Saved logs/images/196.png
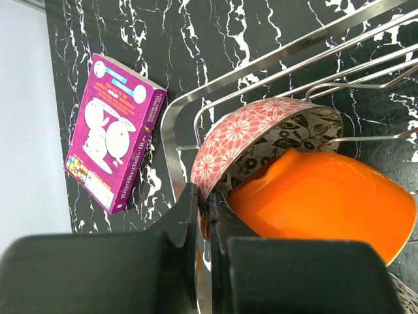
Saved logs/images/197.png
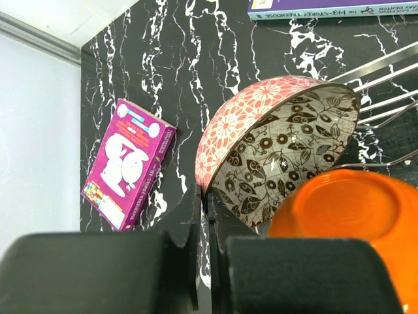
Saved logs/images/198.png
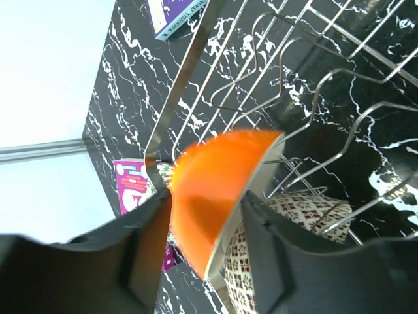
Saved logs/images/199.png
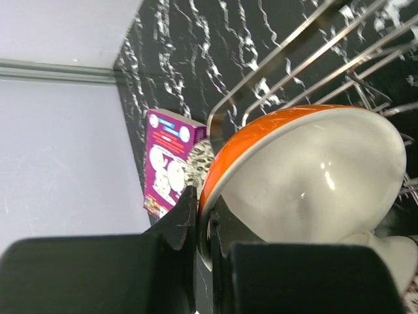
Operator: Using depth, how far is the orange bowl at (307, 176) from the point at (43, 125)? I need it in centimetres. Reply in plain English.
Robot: The direct distance between the orange bowl at (307, 176) and the point at (43, 125) works out to 56.4 centimetres.
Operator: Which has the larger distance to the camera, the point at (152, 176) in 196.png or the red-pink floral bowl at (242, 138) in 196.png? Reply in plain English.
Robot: Ranking the point at (152, 176) in 196.png and the red-pink floral bowl at (242, 138) in 196.png by depth, the farther comes out as the point at (152, 176) in 196.png.
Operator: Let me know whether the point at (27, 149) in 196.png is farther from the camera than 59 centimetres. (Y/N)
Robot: N
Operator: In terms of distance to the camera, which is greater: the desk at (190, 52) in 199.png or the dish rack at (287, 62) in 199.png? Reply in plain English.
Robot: Of the pair the desk at (190, 52) in 199.png and the dish rack at (287, 62) in 199.png, the one farther out is the desk.
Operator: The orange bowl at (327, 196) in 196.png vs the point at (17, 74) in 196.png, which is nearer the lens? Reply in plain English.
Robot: Weighing the orange bowl at (327, 196) in 196.png against the point at (17, 74) in 196.png for camera distance, the nearer is the orange bowl at (327, 196) in 196.png.
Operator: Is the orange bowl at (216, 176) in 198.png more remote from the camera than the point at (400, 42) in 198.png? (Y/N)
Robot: N
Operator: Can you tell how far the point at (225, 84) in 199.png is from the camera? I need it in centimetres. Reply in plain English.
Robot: The estimated depth of the point at (225, 84) in 199.png from the camera is 33.6 centimetres.
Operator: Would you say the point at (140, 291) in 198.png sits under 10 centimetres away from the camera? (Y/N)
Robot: Y
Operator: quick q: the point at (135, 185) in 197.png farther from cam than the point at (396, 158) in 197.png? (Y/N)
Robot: Y
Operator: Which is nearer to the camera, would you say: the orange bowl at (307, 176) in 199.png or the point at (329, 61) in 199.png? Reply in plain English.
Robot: Weighing the orange bowl at (307, 176) in 199.png against the point at (329, 61) in 199.png for camera distance, the nearer is the orange bowl at (307, 176) in 199.png.
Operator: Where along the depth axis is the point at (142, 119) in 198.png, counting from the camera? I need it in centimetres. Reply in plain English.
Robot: The point at (142, 119) in 198.png appears at a camera distance of 47.0 centimetres.
